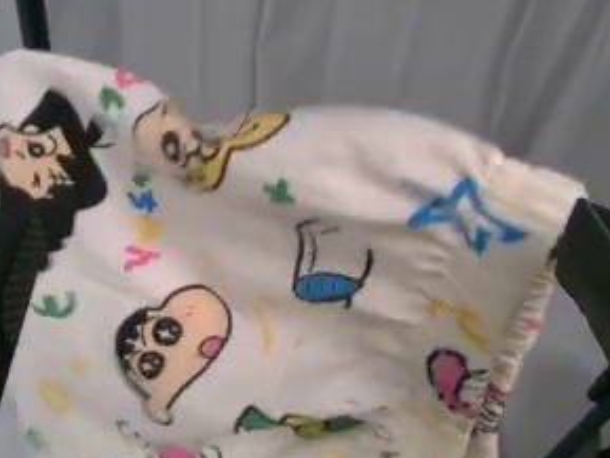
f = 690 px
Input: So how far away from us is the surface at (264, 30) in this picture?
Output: About 1.34 metres from the camera.
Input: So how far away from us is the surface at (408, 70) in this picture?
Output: About 1.45 metres from the camera.
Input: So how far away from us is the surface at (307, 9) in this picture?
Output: About 1.33 metres from the camera.
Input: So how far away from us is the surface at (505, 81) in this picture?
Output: About 1.41 metres from the camera.
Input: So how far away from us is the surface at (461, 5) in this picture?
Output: About 1.34 metres from the camera.
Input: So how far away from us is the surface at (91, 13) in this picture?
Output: About 1.28 metres from the camera.
